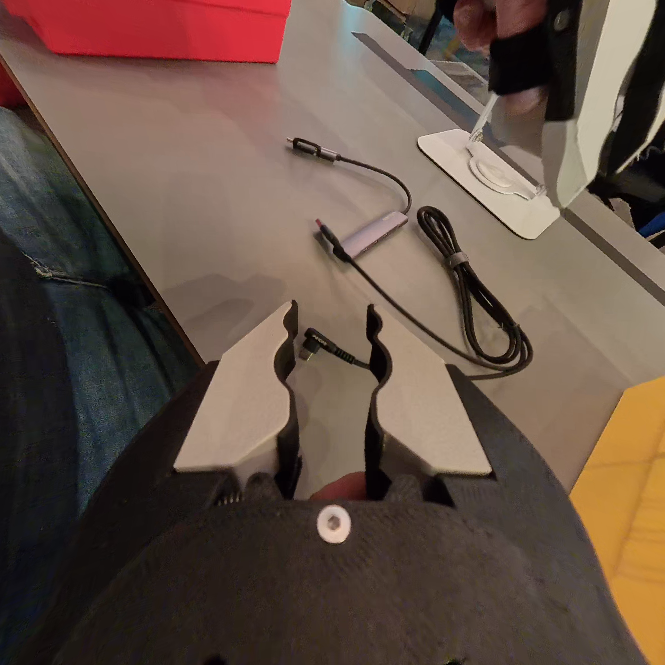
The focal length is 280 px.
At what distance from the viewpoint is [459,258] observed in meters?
0.285

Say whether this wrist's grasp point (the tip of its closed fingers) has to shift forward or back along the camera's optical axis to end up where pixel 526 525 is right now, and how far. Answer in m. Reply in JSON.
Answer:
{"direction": "back", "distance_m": 0.099}

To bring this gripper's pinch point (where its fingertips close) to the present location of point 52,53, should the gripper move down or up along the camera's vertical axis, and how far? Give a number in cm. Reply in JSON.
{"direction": "up", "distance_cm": 25.5}

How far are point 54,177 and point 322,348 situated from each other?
0.992ft

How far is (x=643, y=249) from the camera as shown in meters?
0.495

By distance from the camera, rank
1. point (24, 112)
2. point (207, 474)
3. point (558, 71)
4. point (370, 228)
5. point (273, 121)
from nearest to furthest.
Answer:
point (207, 474) → point (558, 71) → point (370, 228) → point (273, 121) → point (24, 112)

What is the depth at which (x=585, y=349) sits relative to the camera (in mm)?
305

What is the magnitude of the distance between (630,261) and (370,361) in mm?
593

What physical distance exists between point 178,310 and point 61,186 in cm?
20.5

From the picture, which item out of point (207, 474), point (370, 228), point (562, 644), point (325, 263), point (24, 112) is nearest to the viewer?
point (562, 644)

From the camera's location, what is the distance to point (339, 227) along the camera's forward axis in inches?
11.00

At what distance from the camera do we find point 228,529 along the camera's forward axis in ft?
0.160

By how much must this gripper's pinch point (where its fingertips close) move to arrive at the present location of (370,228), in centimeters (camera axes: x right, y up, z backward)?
(3.8, 9.0, -12.7)

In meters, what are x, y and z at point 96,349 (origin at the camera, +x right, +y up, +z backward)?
(-0.168, -0.012, -0.199)

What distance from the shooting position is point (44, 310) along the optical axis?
0.614ft

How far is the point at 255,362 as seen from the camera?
0.303 feet

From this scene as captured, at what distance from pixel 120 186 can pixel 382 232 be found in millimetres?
226

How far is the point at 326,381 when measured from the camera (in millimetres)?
198

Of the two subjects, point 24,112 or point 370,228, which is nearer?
point 370,228

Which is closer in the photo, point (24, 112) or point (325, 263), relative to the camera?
point (325, 263)

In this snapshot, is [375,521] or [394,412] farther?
[394,412]

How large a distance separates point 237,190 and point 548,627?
0.305 metres

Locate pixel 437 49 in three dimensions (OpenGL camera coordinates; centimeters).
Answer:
(123.4, 333.5, -328.6)

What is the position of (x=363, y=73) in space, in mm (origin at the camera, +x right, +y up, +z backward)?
(54, 453, -489)

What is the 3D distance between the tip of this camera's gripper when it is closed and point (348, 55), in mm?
603

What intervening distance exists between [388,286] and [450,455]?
0.209 metres

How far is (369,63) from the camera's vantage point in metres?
0.521
